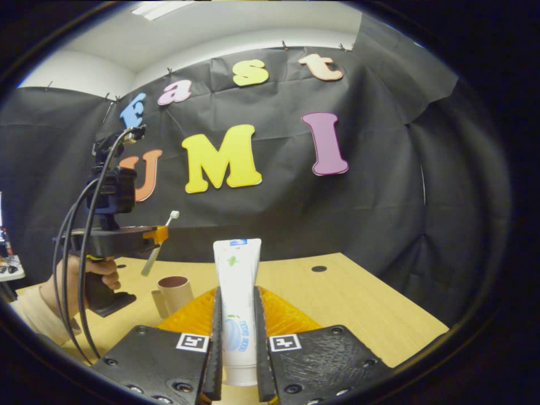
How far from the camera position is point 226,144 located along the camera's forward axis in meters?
0.777

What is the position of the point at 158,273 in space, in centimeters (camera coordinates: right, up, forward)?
(-44.0, -33.0, 57.2)

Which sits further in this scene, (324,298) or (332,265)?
(332,265)

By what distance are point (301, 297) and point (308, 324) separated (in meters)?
0.408

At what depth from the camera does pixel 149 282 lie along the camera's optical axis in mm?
472

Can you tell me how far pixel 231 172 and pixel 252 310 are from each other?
0.733 meters

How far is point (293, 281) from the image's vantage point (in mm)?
527

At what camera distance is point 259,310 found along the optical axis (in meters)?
0.094

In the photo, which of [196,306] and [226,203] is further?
[226,203]

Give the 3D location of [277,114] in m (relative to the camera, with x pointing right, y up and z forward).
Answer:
(0.051, 0.463, 0.748)

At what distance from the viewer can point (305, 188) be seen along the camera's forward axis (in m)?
0.734

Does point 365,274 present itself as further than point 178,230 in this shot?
No

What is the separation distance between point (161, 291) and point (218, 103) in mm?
953

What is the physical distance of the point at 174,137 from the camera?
80.3 centimetres

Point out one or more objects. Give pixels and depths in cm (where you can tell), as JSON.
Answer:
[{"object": "tan cup", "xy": [174, 293], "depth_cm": 29.9}, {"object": "white toothpaste tube", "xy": [236, 282], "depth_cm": 12.8}, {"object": "toothbrush", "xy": [152, 257]}, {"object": "wooden desktop", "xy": [347, 304], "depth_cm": 35.1}]

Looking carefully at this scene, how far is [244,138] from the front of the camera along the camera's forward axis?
76.6 centimetres

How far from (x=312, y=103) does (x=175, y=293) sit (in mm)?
942

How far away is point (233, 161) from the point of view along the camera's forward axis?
30.49 inches
